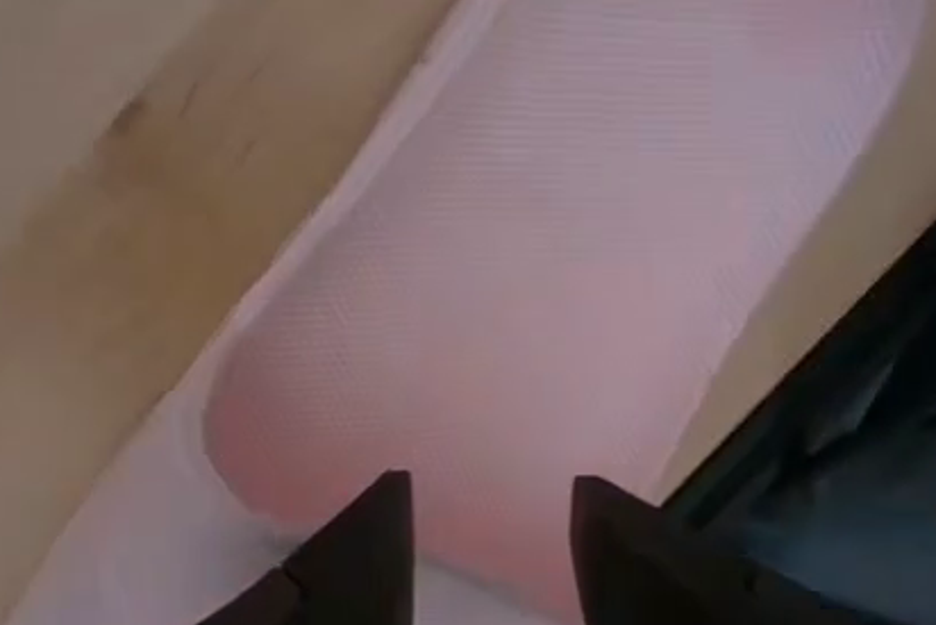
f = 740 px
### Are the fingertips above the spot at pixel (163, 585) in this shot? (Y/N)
Y.

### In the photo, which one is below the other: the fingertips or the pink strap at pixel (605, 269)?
In the photo, the fingertips are below the pink strap at pixel (605, 269).

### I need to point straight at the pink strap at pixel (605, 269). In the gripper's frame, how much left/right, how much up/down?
Shift 2.9 centimetres to the right and 2.5 centimetres up.

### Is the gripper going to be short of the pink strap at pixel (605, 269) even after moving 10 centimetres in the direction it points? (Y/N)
N.

